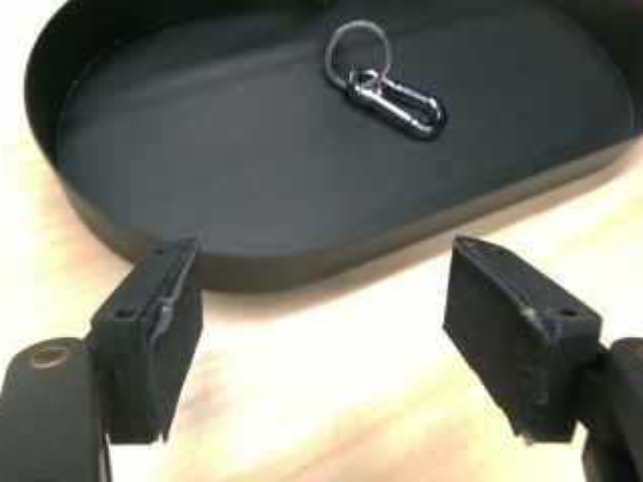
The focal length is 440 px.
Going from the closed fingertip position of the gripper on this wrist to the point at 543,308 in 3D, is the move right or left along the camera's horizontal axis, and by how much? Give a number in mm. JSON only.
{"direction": "right", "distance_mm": 36}

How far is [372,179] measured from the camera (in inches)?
7.32

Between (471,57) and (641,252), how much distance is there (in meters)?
0.124

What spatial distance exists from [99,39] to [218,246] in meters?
0.111

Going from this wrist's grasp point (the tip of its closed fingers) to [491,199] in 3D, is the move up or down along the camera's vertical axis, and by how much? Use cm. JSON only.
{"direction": "up", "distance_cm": 2.3}

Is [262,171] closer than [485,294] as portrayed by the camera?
No

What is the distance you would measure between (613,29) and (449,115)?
0.413 ft

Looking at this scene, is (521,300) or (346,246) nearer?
(521,300)

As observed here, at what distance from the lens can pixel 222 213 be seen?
0.164m

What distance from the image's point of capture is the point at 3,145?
0.520ft

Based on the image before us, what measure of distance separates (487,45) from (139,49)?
182mm

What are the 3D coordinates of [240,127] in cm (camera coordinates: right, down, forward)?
(-3.5, -4.9, 18.4)

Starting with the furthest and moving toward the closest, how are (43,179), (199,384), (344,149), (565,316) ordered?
(344,149) → (43,179) → (199,384) → (565,316)

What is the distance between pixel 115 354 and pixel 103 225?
0.079 metres

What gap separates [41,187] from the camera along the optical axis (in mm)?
153

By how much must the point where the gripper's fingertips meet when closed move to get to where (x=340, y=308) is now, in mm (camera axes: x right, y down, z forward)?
(7, 16, 43)

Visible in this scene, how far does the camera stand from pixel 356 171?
186 millimetres

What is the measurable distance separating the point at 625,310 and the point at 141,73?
22.4 cm

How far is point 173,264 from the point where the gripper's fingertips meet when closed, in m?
0.040

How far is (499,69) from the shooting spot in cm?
23.7

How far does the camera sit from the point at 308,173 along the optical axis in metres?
0.181

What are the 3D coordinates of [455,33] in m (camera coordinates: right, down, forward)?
(0.072, -0.114, 0.245)

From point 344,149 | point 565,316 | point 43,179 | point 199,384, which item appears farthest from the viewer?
point 344,149

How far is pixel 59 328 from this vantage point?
132 millimetres

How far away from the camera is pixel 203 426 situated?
5.09 inches

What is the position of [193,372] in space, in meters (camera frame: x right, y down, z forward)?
(-0.041, 0.042, 0.136)
